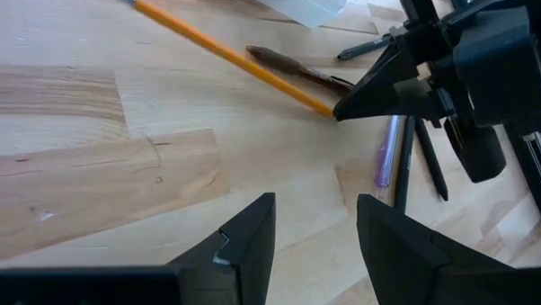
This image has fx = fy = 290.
If you read the photo like a line of Hebrew text, does the orange pencil @ 145,7 come after or before the middle? Return JSON. -> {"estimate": "after"}
If I put my fingers on the right side of the orange pencil @ 145,7, from the camera's view, are they between the orange pencil @ 145,7 and the purple pen @ 388,144? Return JSON. -> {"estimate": "yes"}
A robot ignoring depth compares the image sizes of the purple pen @ 388,144 and the orange pencil @ 145,7. Would it overestimate or underestimate the true size of the orange pencil @ 145,7 relative to the purple pen @ 388,144? Return JSON. -> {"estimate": "overestimate"}
If the gripper always grabs whichever remaining object is closest to the camera, would it grab the purple pen @ 388,144 earlier than the orange pencil @ 145,7? Return JSON. -> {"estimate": "no"}
Taking the purple pen @ 388,144 as zero, is the gripper's sideways error toward the camera's left or right? Return JSON. -> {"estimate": "left"}
